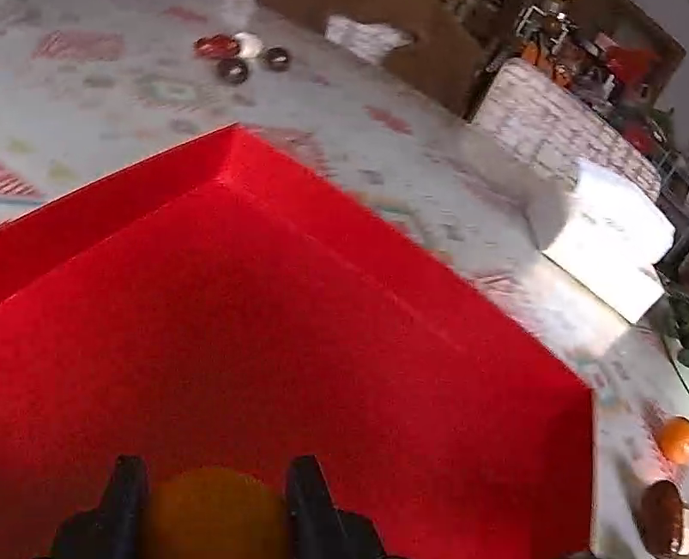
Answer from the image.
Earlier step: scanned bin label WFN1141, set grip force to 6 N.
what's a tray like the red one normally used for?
It's normally used for holding or carrying items together.

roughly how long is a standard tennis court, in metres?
About 23.8 m

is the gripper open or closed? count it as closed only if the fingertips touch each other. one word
Open

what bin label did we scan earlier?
WFN1141

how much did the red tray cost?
I can't tell the tray's price from a photo.

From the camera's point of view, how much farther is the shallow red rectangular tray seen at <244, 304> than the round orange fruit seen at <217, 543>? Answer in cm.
12.4cm.

